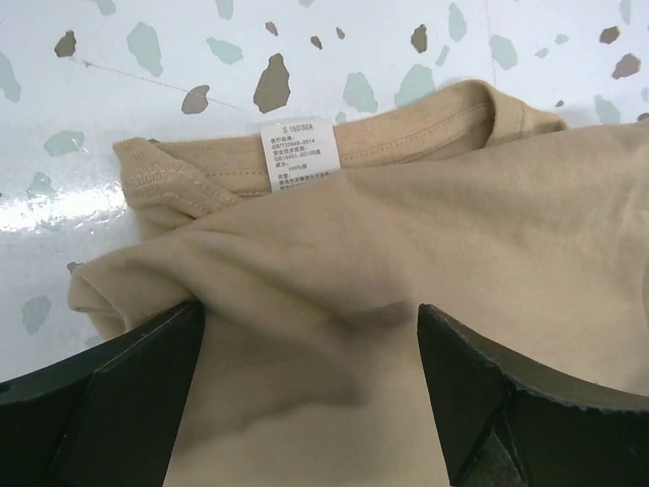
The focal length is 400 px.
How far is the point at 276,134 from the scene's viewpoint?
16.5 centimetres

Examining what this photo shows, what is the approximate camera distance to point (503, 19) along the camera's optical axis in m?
0.193

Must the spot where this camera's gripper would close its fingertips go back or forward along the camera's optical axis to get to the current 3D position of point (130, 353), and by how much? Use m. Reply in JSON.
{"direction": "back", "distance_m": 0.055}

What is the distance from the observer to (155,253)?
13.3cm

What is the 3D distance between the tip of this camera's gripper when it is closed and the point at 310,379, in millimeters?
33

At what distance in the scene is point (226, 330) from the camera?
15.0 centimetres

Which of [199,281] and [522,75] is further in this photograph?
[522,75]

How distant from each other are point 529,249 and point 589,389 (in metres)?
0.122

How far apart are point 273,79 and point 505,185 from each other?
10.8 cm

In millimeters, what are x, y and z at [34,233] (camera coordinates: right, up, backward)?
(-112, 5, -148)

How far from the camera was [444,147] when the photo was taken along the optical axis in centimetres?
18.2

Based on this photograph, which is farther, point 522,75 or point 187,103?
point 522,75

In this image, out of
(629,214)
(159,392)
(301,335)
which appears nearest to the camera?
(159,392)

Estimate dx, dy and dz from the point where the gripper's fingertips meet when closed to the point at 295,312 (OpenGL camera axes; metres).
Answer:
(-0.006, -0.002, -0.008)

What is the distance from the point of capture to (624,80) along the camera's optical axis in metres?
0.218

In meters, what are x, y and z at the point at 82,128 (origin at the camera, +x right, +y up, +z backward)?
(-0.094, 0.045, -0.149)

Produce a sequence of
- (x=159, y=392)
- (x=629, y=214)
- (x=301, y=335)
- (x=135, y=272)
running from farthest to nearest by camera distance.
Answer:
1. (x=629, y=214)
2. (x=301, y=335)
3. (x=135, y=272)
4. (x=159, y=392)

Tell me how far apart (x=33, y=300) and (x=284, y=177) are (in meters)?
0.107

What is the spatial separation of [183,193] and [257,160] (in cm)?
3.4

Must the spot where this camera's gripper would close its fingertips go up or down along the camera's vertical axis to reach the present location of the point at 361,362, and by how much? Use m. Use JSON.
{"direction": "down", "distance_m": 0.024}

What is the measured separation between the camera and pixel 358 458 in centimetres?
16.9

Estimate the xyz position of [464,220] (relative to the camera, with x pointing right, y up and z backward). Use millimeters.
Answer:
(58, 11, -172)

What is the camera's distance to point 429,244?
6.67 inches

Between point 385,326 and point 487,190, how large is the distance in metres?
0.072

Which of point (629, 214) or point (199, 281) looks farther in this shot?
point (629, 214)

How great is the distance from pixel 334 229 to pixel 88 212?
95mm

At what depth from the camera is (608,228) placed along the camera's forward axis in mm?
190
